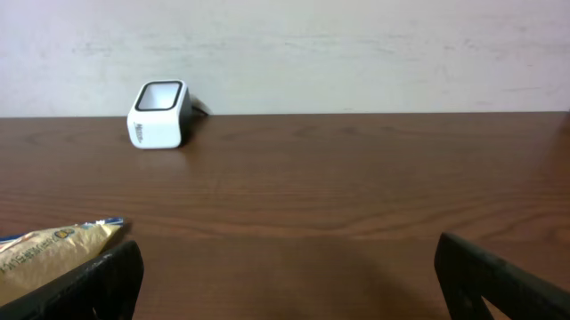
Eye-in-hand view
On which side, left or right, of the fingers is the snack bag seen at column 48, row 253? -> Left.
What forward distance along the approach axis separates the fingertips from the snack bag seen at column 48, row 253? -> Around 12.3 cm.
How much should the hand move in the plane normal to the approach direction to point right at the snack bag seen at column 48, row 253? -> 20.9 cm to the left and 11.2 cm down.
